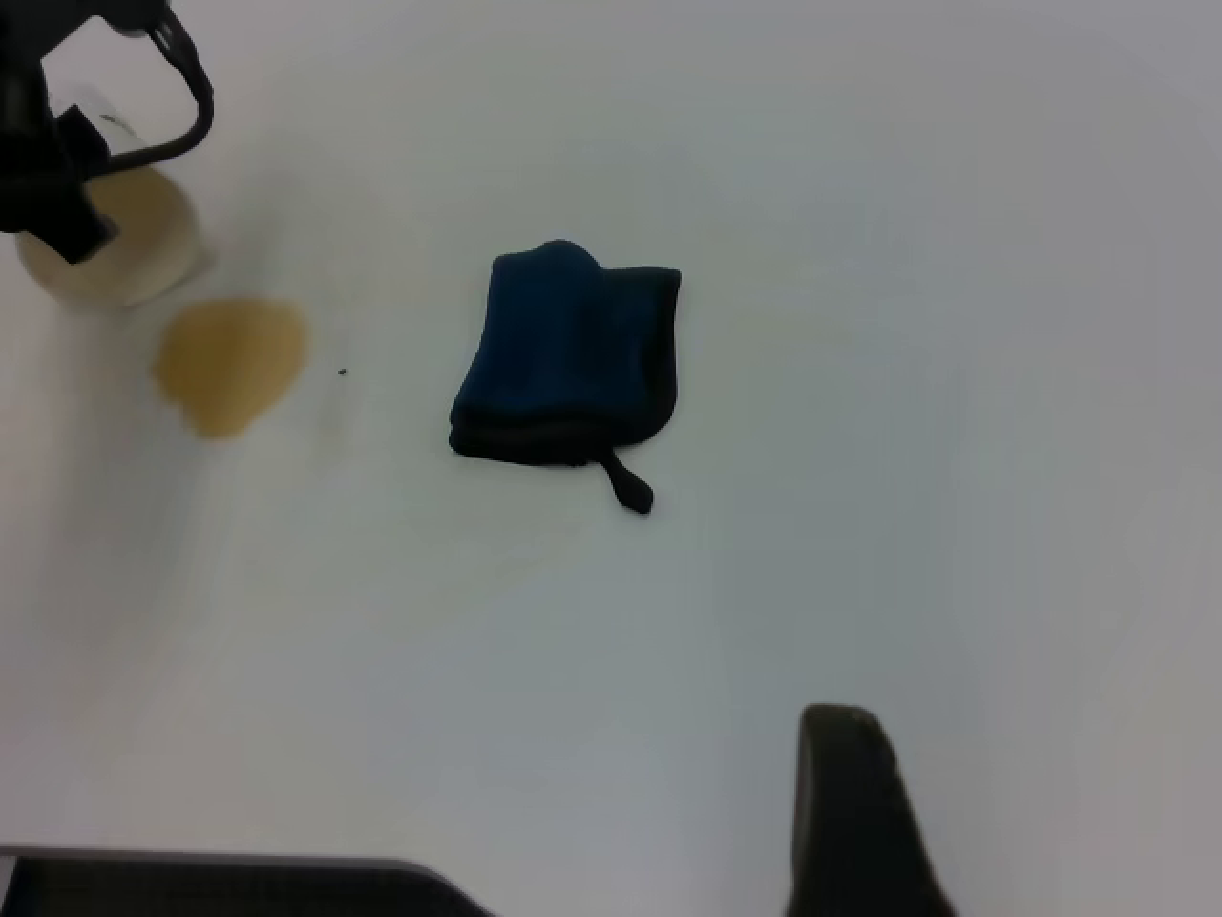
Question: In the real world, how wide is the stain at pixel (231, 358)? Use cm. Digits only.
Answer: 7.9

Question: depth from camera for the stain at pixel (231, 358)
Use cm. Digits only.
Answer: 60.7

